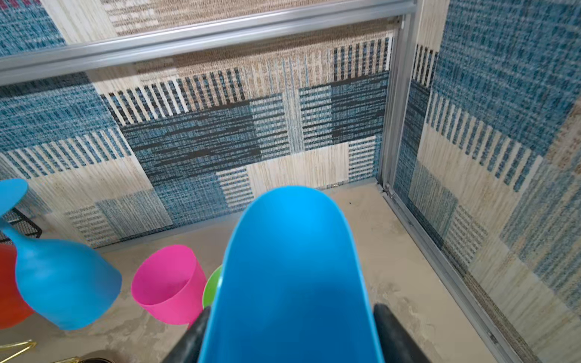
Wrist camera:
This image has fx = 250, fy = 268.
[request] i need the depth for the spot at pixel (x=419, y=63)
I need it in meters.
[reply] 0.477 m
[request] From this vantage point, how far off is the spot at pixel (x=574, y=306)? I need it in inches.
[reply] 11.8 in
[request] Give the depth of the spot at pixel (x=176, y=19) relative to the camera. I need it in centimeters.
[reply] 40.4 cm
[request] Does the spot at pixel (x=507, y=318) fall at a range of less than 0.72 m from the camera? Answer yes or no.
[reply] Yes
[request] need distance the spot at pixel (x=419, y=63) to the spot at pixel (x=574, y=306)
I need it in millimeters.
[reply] 406 mm
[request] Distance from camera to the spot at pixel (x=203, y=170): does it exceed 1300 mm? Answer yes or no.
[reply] No
